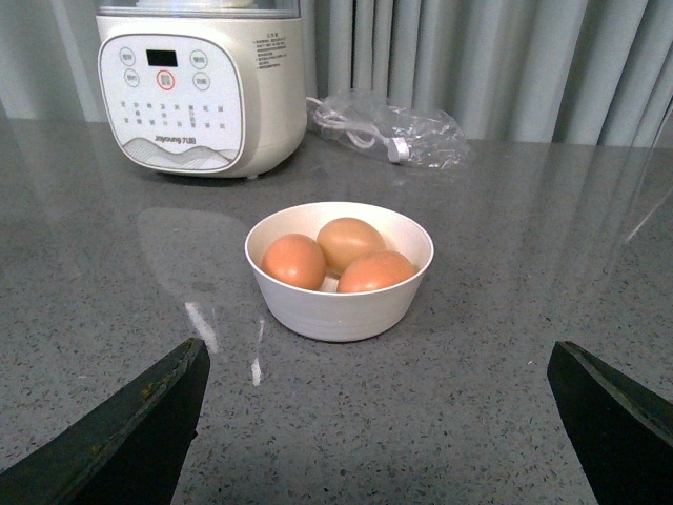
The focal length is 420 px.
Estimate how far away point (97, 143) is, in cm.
62.2
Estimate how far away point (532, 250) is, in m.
0.362
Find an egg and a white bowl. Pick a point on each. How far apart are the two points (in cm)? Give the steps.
Egg: at (292, 260), depth ≈ 26.5 cm
White bowl: at (326, 315), depth ≈ 23.4 cm
Gap across the image ≈ 3.7 cm
Depth gap = 26.5 − 23.4 = 3.1 cm
Distance = √(gap across the image² + depth gap²) = √(3.7² + 3.1²) = 4.8 cm
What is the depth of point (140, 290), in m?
0.302
